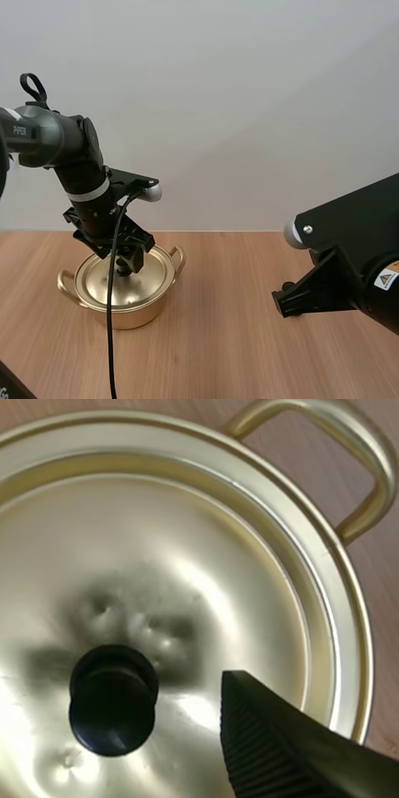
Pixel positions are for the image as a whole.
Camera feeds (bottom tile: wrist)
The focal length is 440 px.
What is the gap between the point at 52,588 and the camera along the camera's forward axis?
0.464 feet

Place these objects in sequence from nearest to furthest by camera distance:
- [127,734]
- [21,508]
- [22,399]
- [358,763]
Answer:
[358,763]
[127,734]
[21,508]
[22,399]

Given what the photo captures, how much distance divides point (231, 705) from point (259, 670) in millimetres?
45

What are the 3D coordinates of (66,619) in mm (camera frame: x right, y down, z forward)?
(-44, 7, 142)

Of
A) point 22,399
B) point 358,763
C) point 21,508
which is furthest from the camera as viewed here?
point 22,399

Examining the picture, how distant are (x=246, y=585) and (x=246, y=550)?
1.2 centimetres

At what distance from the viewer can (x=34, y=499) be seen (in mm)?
139

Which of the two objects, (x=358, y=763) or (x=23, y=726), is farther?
(x=23, y=726)

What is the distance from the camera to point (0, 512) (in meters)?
0.137

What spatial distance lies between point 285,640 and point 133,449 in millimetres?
82

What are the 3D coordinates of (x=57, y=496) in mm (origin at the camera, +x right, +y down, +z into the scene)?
(-47, -34, 140)

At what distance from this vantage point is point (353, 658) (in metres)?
0.153

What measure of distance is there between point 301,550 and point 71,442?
81 mm

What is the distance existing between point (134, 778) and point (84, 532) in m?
0.084

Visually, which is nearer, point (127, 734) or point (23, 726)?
point (127, 734)

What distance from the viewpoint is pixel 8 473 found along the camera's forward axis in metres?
0.130

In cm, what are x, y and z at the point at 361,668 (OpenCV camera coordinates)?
(5.3, 2.3, 15.3)

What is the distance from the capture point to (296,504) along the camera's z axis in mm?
144

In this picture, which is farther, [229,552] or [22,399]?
[22,399]

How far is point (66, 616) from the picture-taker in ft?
0.465

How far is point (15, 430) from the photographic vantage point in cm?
12.8

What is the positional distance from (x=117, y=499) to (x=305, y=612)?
0.242ft

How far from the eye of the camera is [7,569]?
0.139 m
